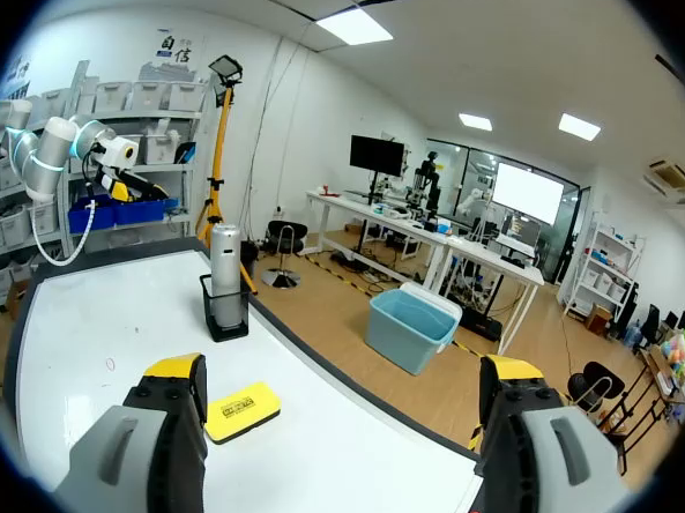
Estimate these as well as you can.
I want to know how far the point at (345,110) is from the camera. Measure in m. 3.208 meters.
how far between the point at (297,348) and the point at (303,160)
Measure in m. 3.029 meters.
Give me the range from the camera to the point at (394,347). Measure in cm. 142.8 centimeters.
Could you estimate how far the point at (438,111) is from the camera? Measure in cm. 388.9 centimeters.
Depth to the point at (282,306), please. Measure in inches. 73.0 inches.
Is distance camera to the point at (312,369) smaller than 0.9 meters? Yes.
